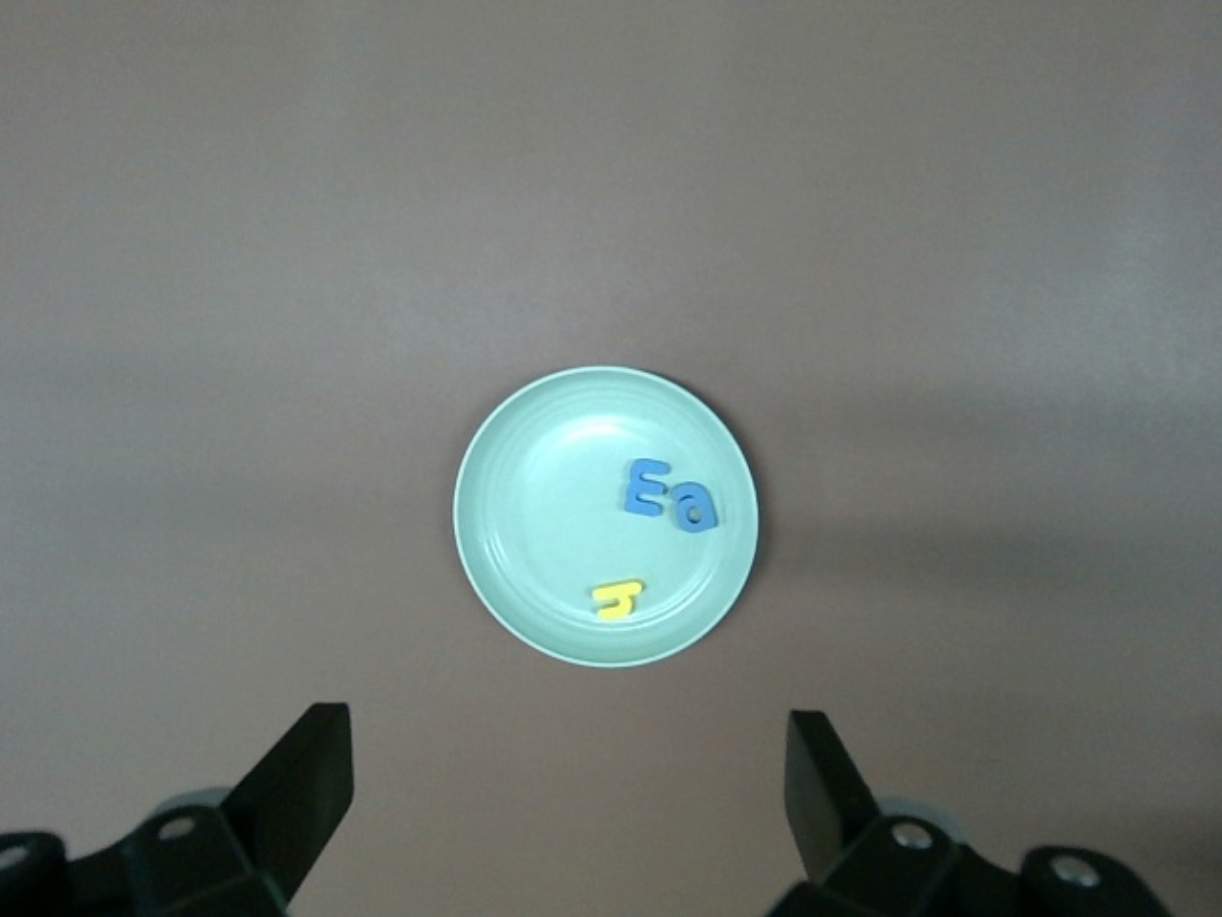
[request] Camera-to-green plate @ (545,530) range?
[reply] 51.0 cm
[request] Tell me if the green plate @ (545,530) is wider than 10 cm.
[reply] yes
